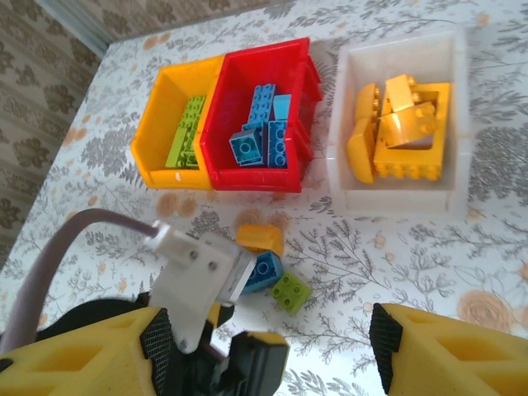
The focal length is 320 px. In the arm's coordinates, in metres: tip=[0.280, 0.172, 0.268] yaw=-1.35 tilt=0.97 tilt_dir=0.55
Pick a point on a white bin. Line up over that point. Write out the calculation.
White bin: pixel (397, 199)
Where the gripper would land: (383, 343)
Error right in the image ≈ 0.038 m
Error up in the image ≈ 0.124 m
Image right, in the arm's axes = (cos(yaw), sin(yaw)) = (cos(-1.35), sin(-1.35)) = (0.219, -0.976)
Image up, in the arm's axes = (-sin(yaw), cos(yaw)) = (0.976, 0.219)
Move = error right × image right + error up × image up = 0.038 × (0.219, -0.976) + 0.124 × (0.976, 0.219) = (0.129, -0.010) m
Goal = tip + move = (0.280, 0.172) + (0.129, -0.010) = (0.409, 0.162) m
Distance to move = √(0.129² + (-0.010)²) = 0.129 m
Lined up before the move (within 0.02 m)? 0.129 ≥ 0.02, so no
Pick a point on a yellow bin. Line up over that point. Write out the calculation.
Yellow bin: pixel (157, 124)
Where the gripper would land: (383, 343)
Error right in the image ≈ -0.262 m
Error up in the image ≈ 0.301 m
Image right, in the arm's axes = (cos(yaw), sin(yaw)) = (cos(-1.35), sin(-1.35)) = (0.219, -0.976)
Image up, in the arm's axes = (-sin(yaw), cos(yaw)) = (0.976, 0.219)
Move = error right × image right + error up × image up = -0.262 × (0.219, -0.976) + 0.301 × (0.976, 0.219) = (0.236, 0.322) m
Goal = tip + move = (0.280, 0.172) + (0.236, 0.322) = (0.516, 0.494) m
Distance to move = √(0.236² + 0.322²) = 0.399 m
Lined up before the move (within 0.02 m)? 0.399 ≥ 0.02, so no
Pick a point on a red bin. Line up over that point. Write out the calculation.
Red bin: pixel (248, 176)
Where the gripper would land: (383, 343)
Error right in the image ≈ -0.119 m
Error up in the image ≈ 0.186 m
Image right, in the arm's axes = (cos(yaw), sin(yaw)) = (cos(-1.35), sin(-1.35)) = (0.219, -0.976)
Image up, in the arm's axes = (-sin(yaw), cos(yaw)) = (0.976, 0.219)
Move = error right × image right + error up × image up = -0.119 × (0.219, -0.976) + 0.186 × (0.976, 0.219) = (0.155, 0.157) m
Goal = tip + move = (0.280, 0.172) + (0.155, 0.157) = (0.435, 0.329) m
Distance to move = √(0.155² + 0.157²) = 0.221 m
Lined up before the move (within 0.02 m)? 0.221 ≥ 0.02, so no
